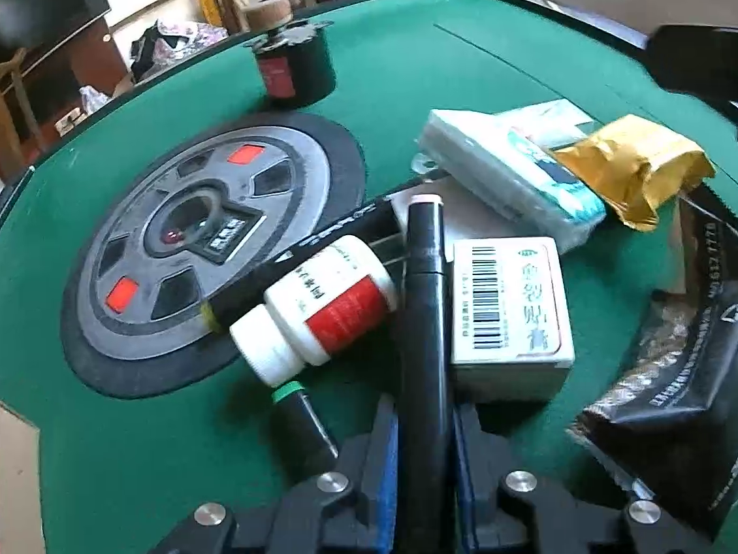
[request] Tell me the width of the white bottle located at (338, 294) in the real world. Roughly is fine.
[reply] Close to 3 cm.
[request] Tell me the width of the barcode box in the real world. Roughly is fine.
[reply] Close to 3 cm.
[request] What would a ruler say the barcode box is, lengthwise? Roughly is fine.
[reply] Looks like 5 cm.
[request] Give the true size of the white bottle located at (338, 294) along its longest axis. Roughly is fine.
[reply] Estimated 6 cm.
[request] Along the viewing direction, how far away is the white bottle located at (338, 294)? Roughly is fine.
[reply] Roughly 13 cm from the viewpoint.
